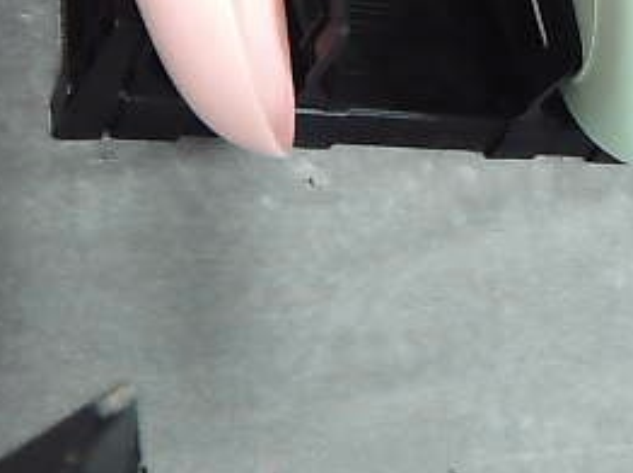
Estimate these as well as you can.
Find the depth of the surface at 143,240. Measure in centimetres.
Close to 38.5 centimetres.

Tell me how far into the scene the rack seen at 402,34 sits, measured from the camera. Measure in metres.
Roughly 0.454 metres from the viewpoint.

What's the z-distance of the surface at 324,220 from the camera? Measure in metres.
Its depth is about 0.415 metres.

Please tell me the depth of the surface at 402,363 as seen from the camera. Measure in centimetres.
The camera is 40.8 centimetres from the surface at 402,363.

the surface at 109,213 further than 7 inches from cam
Yes.

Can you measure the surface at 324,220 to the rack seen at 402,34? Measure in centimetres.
approx 9.3 centimetres

